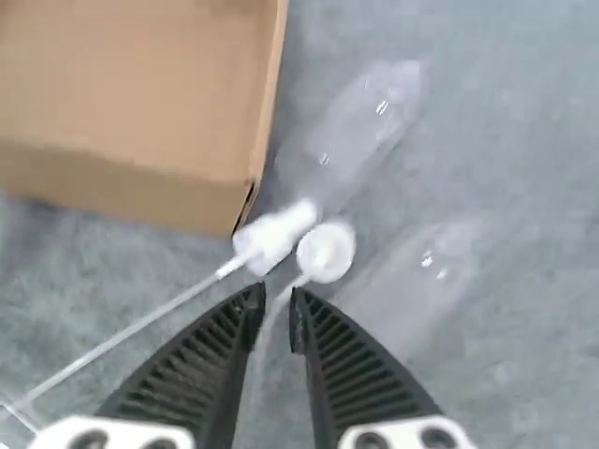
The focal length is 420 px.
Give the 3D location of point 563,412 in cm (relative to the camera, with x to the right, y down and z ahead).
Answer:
(13.3, 9.5, 20.9)

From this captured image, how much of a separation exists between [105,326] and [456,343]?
0.530ft

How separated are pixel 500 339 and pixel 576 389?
0.154ft

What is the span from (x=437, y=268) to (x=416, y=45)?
0.538ft

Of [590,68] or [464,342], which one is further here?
[590,68]

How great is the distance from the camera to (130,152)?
204mm

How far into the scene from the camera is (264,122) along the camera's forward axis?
0.571 feet

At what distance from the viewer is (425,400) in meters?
0.085

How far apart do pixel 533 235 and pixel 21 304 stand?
263mm

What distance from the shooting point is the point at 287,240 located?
0.198 meters

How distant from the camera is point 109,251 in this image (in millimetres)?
186

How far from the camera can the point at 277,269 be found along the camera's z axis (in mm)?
202

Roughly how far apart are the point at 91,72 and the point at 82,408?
0.518 feet

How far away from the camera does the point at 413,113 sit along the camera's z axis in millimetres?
268

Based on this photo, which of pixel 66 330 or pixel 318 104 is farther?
pixel 318 104

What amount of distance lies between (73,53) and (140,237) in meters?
0.105

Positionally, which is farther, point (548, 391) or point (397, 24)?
point (397, 24)

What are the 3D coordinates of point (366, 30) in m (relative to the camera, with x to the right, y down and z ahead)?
(0.048, -0.129, 0.289)

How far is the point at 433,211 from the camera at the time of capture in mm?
240

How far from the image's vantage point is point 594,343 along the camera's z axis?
0.231 m

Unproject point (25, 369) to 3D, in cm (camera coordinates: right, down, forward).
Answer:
(-10.2, 5.6, 16.0)
